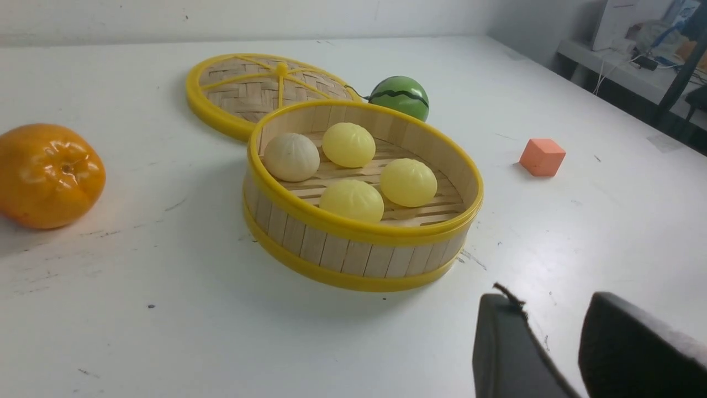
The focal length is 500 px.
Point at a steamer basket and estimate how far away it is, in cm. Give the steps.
Position in the image: (389, 256)
Edges: (247, 168), (470, 224)
Size in pixels = √((470 - 247)² + (224 - 168)²) = 230 px
Physical size ≈ 18.9 cm
Distance = focal length · physical size / size in pixels = 500 · 18.9 / 230 = 41.1 cm
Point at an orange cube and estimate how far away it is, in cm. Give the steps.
Position in the image: (543, 153)
Edges: (533, 174), (551, 139)
Size in pixels = √((551 - 533)² + (174 - 139)²) = 39 px
Physical size ≈ 5.1 cm
Distance = focal length · physical size / size in pixels = 500 · 5.1 / 39 = 65.4 cm
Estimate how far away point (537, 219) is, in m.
0.549
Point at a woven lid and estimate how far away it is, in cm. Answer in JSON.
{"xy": [251, 83], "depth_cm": 58.0}
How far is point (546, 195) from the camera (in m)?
0.593
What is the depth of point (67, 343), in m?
0.317
